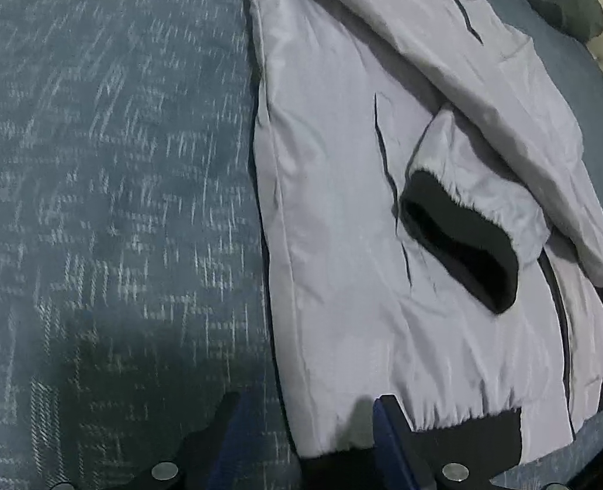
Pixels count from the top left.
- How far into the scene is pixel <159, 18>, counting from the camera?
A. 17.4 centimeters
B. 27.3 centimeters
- A
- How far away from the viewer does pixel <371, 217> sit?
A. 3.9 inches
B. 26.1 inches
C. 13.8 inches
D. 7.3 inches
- D
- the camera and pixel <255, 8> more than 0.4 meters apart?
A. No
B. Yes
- A
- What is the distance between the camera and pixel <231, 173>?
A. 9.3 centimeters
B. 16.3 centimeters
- B
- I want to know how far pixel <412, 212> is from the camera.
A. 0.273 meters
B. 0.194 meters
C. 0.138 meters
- B
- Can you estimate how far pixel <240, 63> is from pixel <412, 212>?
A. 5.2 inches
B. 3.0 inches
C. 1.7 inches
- A
